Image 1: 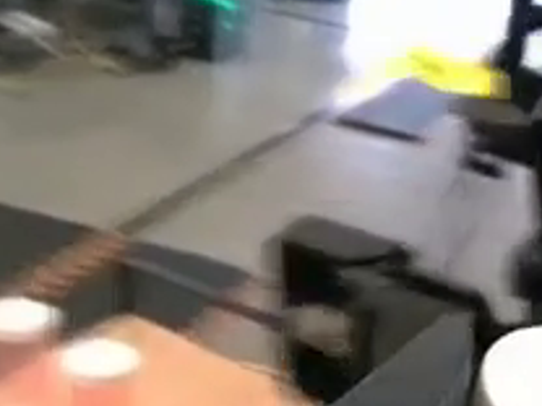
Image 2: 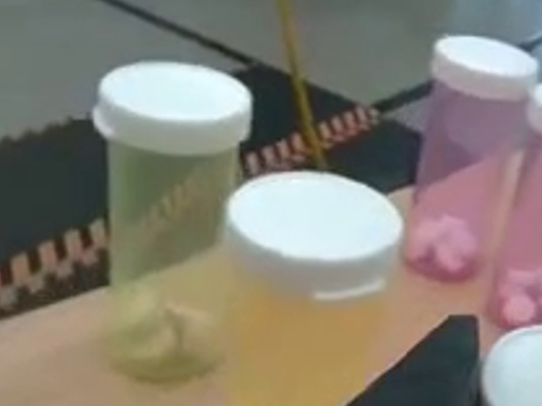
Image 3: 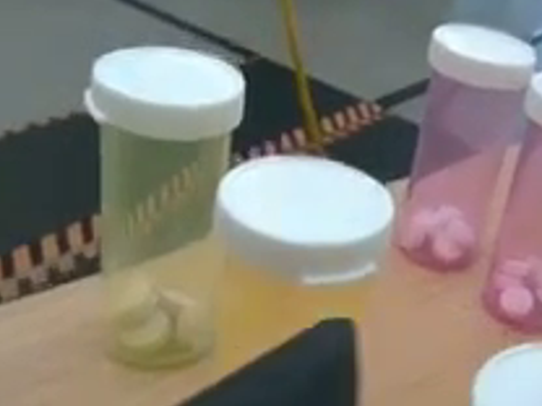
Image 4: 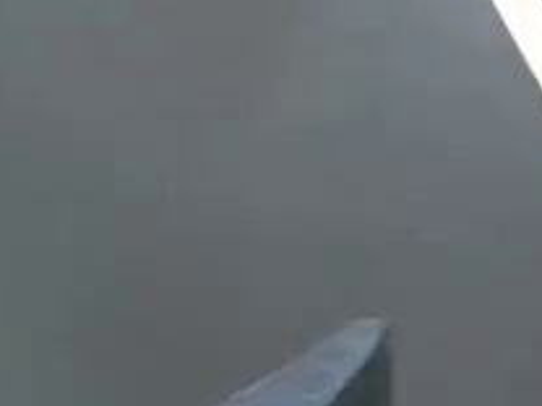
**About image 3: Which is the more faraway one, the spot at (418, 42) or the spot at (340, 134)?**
spot at (418, 42)

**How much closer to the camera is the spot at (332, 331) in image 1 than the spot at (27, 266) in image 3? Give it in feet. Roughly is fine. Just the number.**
5

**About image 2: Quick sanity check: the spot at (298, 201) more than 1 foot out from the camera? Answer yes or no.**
no

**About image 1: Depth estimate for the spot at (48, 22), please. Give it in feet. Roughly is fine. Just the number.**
15

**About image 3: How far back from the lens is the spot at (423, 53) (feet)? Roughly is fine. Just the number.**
10

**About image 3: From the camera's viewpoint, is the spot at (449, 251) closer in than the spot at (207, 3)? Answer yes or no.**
yes

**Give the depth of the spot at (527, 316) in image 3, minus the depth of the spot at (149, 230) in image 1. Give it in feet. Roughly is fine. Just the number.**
-9

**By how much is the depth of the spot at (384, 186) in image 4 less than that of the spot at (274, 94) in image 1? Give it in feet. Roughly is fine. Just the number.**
13

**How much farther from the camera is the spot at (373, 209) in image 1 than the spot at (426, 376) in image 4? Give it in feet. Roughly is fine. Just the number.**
10

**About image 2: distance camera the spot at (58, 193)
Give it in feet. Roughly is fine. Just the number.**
7

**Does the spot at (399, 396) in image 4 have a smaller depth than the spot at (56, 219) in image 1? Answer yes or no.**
yes

